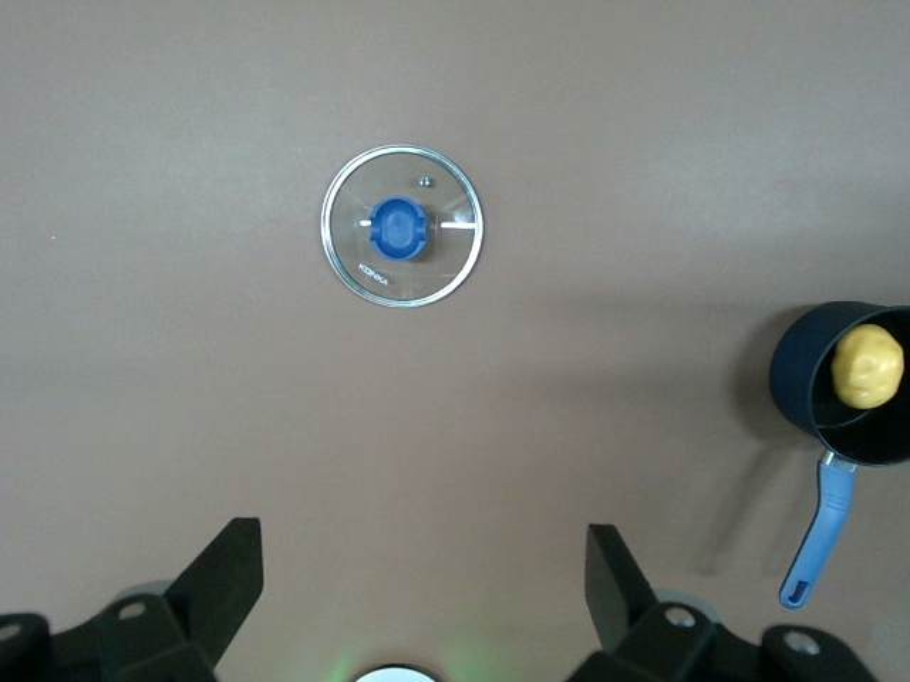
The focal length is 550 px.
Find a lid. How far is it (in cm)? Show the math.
Location: (403, 219)
Endpoints: (402, 145), (402, 306)
Span in pixels = 306 - 145 = 161 px
Physical span: about 17.0 cm
Distance = focal length * physical span / span in pixels = 550 * 17.0 / 161 = 58.1 cm
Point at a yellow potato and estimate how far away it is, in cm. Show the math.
Location: (868, 365)
Endpoints: (868, 324), (868, 408)
Span in pixels = 408 - 324 = 84 px
Physical span: about 9.0 cm
Distance = focal length * physical span / span in pixels = 550 * 9.0 / 84 = 58.9 cm
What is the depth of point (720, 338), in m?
0.629
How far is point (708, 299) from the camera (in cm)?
61.9
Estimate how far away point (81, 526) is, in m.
0.666
